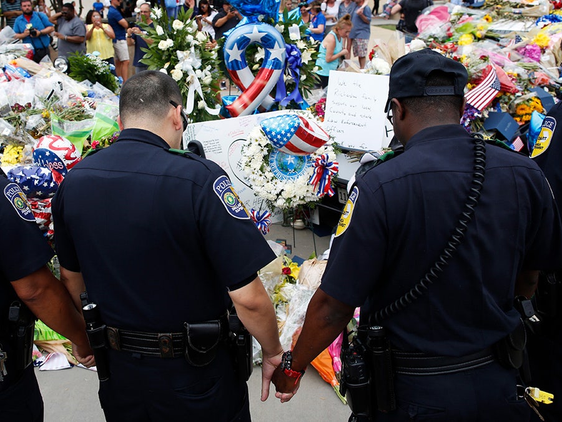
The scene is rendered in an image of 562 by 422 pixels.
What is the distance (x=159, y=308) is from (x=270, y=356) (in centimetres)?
57

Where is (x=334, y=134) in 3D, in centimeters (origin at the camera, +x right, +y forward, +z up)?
(54, 530, 78)

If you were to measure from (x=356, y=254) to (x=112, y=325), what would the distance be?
3.28ft

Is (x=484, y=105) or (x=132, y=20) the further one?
(x=132, y=20)

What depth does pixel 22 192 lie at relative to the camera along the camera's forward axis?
2.22 meters

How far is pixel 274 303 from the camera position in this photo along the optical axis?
3.82m

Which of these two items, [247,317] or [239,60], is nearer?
[247,317]

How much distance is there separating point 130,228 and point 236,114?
3.16 metres

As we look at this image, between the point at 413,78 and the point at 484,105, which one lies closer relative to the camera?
the point at 413,78

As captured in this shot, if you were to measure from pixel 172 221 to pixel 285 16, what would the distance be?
3694mm

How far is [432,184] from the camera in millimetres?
1749

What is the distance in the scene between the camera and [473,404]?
1.81 metres

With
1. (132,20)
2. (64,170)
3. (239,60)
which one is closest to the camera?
(64,170)

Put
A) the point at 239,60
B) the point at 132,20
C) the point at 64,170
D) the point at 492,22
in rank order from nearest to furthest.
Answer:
the point at 64,170, the point at 239,60, the point at 492,22, the point at 132,20

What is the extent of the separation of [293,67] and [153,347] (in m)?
3.72

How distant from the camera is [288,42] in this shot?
16.6 ft

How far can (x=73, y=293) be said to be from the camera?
2.29 metres

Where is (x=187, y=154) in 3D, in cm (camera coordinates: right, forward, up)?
(-37, 203, 22)

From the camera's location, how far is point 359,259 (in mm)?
1790

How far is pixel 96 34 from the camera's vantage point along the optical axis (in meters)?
9.70

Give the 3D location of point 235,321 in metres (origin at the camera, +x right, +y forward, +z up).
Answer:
(-0.19, 2.09, -0.45)

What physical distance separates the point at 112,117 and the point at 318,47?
2.23 m

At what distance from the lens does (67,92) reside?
5.93 metres
